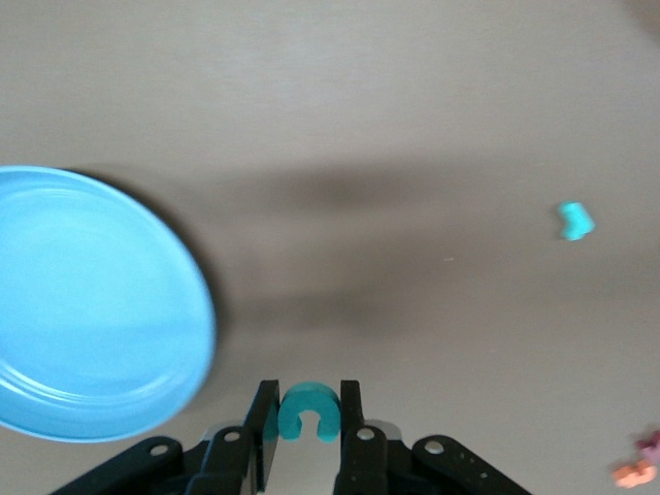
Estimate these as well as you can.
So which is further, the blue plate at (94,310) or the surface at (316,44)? blue plate at (94,310)
